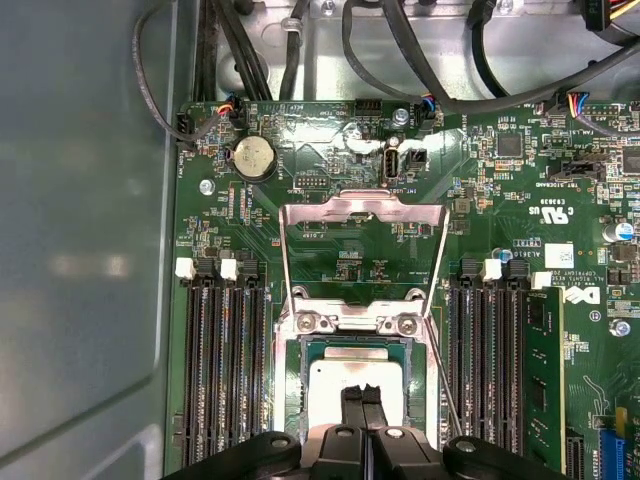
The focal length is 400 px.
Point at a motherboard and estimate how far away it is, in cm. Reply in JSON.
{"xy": [347, 230], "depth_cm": 19.1}
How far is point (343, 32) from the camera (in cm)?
20.5
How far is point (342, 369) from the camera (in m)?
0.178
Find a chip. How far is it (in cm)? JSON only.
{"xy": [630, 152], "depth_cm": 18.5}
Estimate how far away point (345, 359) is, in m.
0.179
